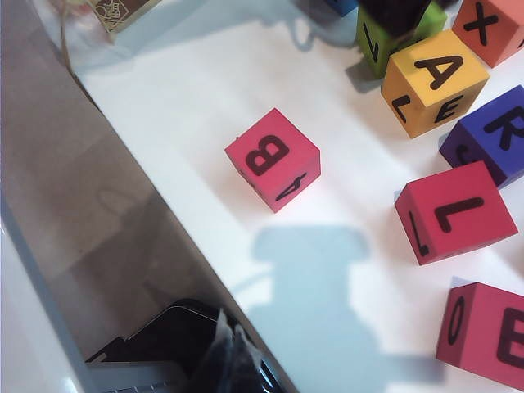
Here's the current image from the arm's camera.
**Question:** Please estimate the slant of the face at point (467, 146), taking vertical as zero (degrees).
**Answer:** 0

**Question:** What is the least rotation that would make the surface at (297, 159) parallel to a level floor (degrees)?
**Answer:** 4

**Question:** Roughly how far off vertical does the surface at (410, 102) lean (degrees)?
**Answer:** 0

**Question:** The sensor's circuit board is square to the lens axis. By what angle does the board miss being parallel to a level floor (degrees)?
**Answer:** 20

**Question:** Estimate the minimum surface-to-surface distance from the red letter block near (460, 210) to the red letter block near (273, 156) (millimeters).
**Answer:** 61

